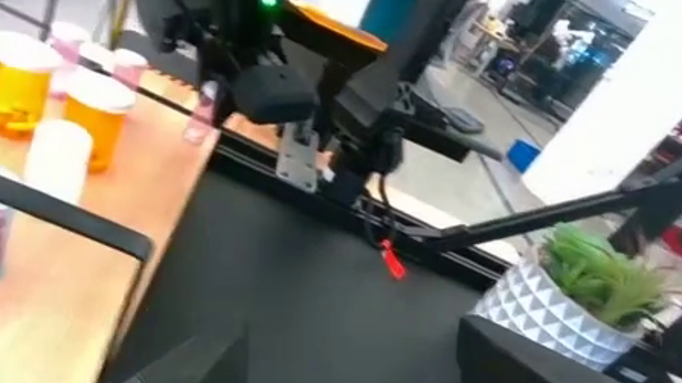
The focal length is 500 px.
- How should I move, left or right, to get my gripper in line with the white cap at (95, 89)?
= left
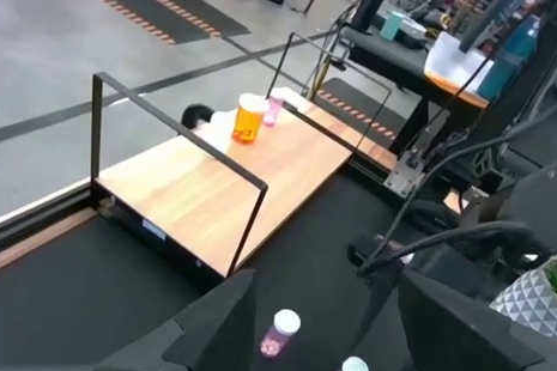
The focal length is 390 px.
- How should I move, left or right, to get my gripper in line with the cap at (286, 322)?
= left
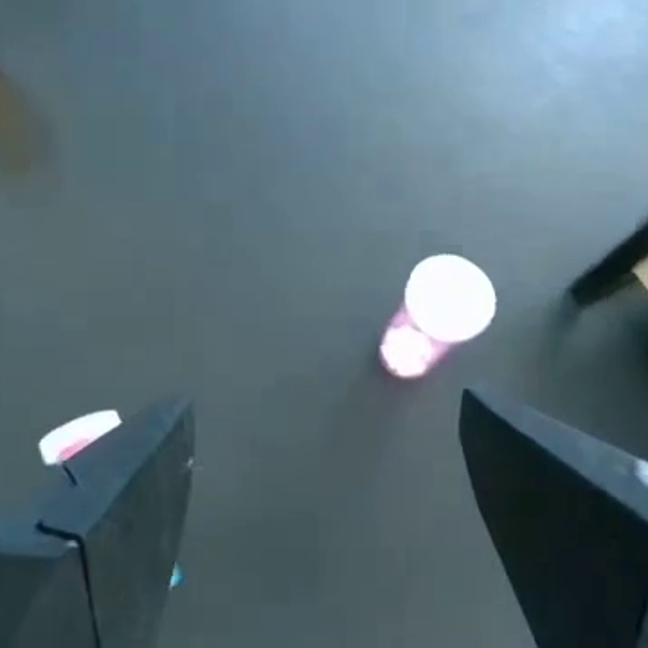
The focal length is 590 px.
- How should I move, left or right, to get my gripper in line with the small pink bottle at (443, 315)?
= right
